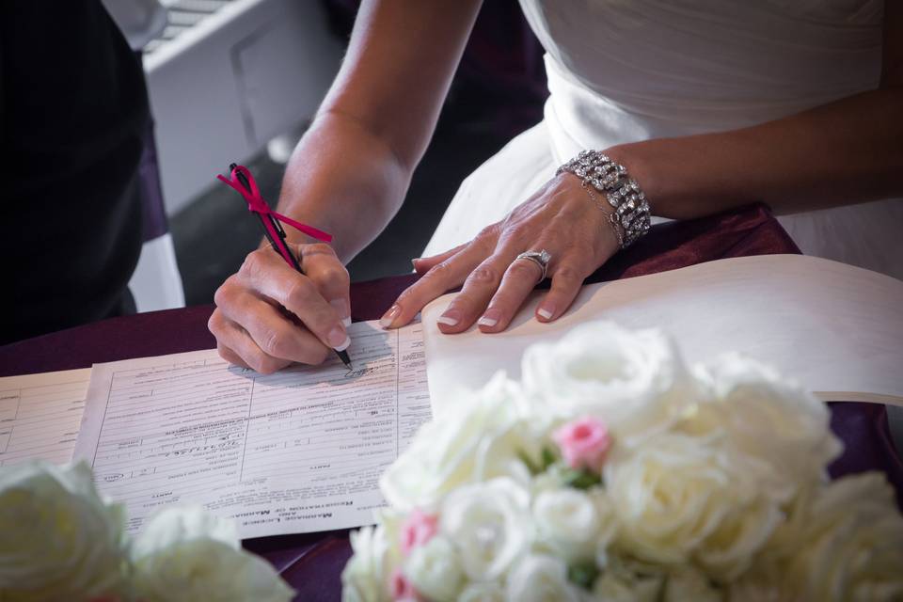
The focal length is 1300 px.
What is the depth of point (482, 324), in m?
0.749
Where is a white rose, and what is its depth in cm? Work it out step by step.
Pixel: (612, 378)
Endpoints: (524, 361), (697, 395)
Span in the image = √((697 - 524)² + (395 - 361)²) = 176 px
True span ≈ 6.6 cm
Distance = focal length × true span / span in the image = 1300 × 6.6 / 176 = 48.8 cm
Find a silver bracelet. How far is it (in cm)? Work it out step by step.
Pixel: (613, 193)
Endpoints: (580, 151), (644, 233)
Span in the image = √((644 - 580)² + (233 - 151)²) = 104 px
True span ≈ 6.6 cm
Distance = focal length × true span / span in the image = 1300 × 6.6 / 104 = 82.5 cm
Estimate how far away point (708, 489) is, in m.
0.466
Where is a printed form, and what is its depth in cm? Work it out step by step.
Pixel: (259, 432)
Endpoints: (75, 449), (428, 418)
Span in the image = √((428 - 75)² + (449 - 418)²) = 354 px
True span ≈ 19.7 cm
Distance = focal length × true span / span in the image = 1300 × 19.7 / 354 = 72.3 cm
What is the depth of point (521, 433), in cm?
49.2
